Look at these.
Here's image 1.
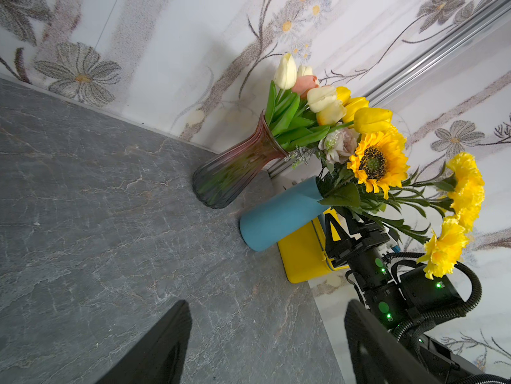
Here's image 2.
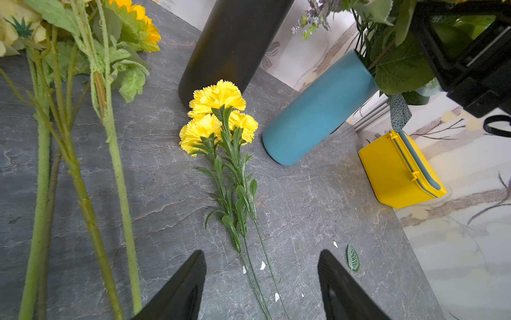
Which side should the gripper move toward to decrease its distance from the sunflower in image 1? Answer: right
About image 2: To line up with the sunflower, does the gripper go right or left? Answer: left
